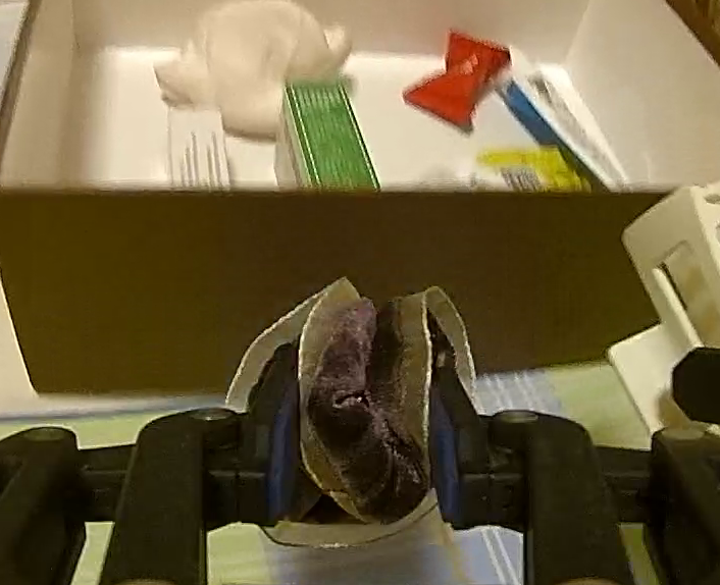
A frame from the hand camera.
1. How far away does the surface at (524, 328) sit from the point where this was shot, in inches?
approximately 12.6in
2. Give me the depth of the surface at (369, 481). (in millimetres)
approximately 142mm
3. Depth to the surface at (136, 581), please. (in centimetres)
approximately 6.7cm
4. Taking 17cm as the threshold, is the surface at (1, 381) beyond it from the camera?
yes
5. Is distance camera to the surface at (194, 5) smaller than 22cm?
no
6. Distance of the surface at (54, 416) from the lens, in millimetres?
approximately 295mm
